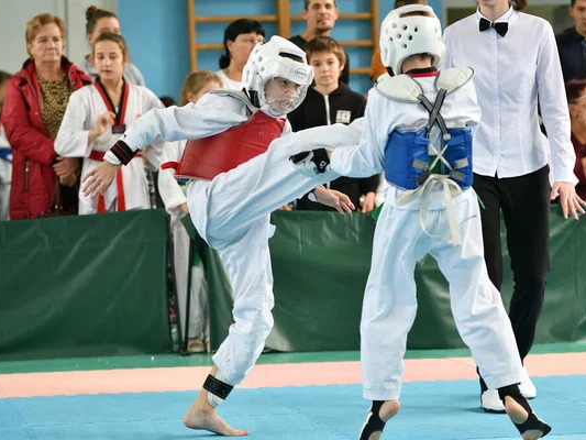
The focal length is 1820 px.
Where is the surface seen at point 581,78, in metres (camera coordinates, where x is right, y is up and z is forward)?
(2.20, 1.08, 13.92)

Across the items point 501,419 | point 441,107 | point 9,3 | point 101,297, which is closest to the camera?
point 441,107

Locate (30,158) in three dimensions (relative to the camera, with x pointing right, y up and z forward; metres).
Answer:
(-1.77, 0.41, 12.29)

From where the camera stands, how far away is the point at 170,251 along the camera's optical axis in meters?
12.1

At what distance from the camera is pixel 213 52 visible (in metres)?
19.5

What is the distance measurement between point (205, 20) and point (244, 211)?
480 inches

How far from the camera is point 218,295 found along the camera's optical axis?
11934 millimetres

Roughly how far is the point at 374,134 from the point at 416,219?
1.18 feet

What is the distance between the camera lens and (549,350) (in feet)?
38.7

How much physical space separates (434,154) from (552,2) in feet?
49.6

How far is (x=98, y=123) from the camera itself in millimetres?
11682

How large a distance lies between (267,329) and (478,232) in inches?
49.0

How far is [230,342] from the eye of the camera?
24.7ft

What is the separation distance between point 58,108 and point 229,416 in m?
4.78

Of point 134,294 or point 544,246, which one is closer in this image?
point 544,246

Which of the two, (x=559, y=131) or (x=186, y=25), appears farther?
(x=186, y=25)

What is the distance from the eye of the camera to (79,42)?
19.2 m

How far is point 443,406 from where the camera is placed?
8379 mm

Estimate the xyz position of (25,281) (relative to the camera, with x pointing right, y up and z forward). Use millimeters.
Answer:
(-1753, -400, 11943)

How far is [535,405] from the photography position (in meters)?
8.27

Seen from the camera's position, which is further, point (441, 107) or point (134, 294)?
point (134, 294)

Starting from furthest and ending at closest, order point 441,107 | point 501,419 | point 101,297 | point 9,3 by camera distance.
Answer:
point 9,3 > point 101,297 > point 501,419 > point 441,107

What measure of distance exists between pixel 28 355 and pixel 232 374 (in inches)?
184
